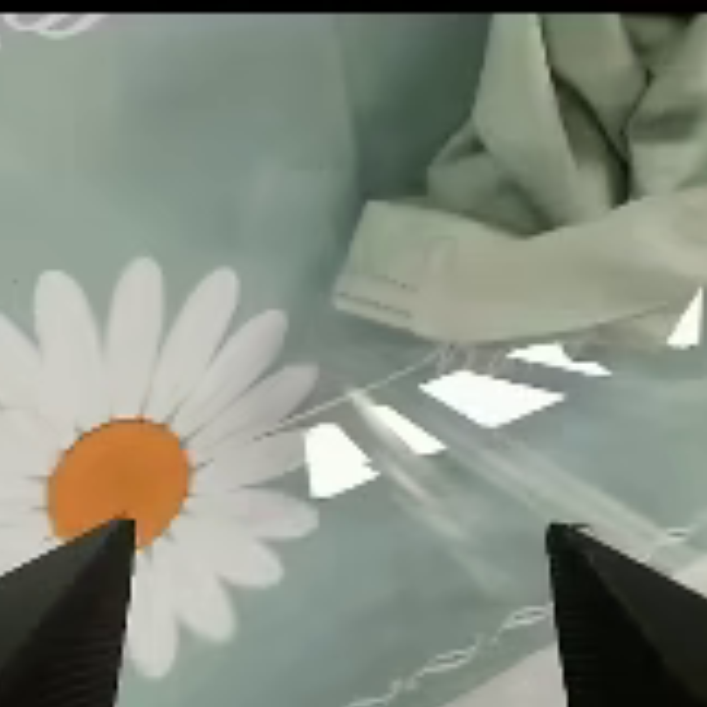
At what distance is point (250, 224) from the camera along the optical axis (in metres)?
0.263

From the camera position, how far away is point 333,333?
0.285 m

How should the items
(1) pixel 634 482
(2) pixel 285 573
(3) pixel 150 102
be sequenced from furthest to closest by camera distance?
(1) pixel 634 482, (2) pixel 285 573, (3) pixel 150 102

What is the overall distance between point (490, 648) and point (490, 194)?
0.163 metres

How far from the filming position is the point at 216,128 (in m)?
0.251

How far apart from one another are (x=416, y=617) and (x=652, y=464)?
10.5 centimetres

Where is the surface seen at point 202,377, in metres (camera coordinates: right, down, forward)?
(-0.038, 0.006, 0.268)

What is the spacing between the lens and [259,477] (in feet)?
0.939

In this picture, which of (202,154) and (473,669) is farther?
(473,669)

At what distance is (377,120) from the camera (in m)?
0.273

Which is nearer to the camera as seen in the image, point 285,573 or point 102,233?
point 102,233

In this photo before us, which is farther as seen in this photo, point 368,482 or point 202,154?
point 368,482

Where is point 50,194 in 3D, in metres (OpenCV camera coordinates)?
(-0.068, -0.035, 0.235)

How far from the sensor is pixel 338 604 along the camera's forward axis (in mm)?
316

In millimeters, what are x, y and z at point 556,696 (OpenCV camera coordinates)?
(75, 127, 382)

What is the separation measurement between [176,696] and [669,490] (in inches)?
7.67

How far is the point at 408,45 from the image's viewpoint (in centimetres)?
27.1

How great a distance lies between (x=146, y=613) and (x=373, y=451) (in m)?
0.078

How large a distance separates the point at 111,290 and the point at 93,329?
0.40 inches

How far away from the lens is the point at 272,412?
0.282 m

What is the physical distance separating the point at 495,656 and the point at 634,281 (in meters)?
0.165

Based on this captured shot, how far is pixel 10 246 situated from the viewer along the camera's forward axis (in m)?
0.234

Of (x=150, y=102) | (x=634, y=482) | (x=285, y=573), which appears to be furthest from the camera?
(x=634, y=482)
